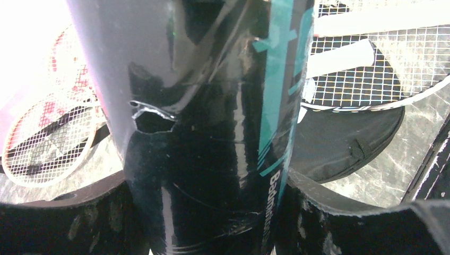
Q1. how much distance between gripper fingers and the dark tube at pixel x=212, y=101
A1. About 3.8 inches.

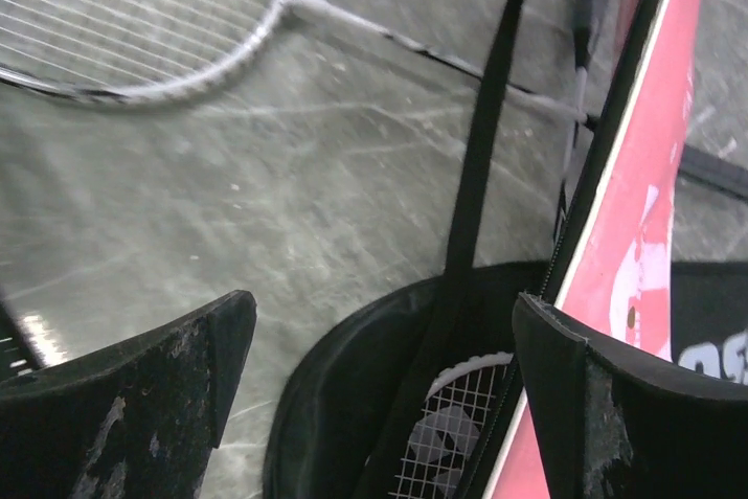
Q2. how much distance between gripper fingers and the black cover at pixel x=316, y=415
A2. About 4.5 inches.

